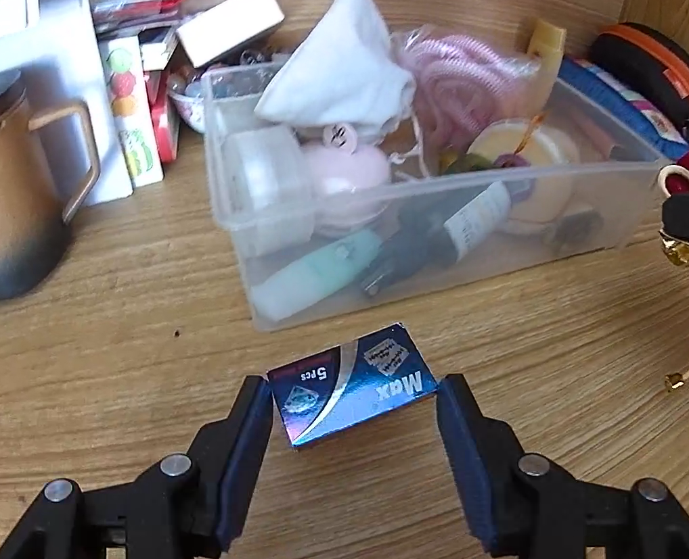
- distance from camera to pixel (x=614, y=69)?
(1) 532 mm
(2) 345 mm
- (2) 345 mm
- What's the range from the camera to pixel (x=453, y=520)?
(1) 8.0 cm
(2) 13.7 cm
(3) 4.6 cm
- (2) 13.7 cm
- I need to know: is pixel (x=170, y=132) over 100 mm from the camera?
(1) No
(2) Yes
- (2) Yes
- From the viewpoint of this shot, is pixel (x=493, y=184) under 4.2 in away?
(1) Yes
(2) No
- (2) No
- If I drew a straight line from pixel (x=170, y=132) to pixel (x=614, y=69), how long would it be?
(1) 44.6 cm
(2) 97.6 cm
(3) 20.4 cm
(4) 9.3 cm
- (1) 44.6 cm
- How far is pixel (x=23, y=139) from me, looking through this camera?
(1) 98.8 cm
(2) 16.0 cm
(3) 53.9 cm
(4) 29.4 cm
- (2) 16.0 cm
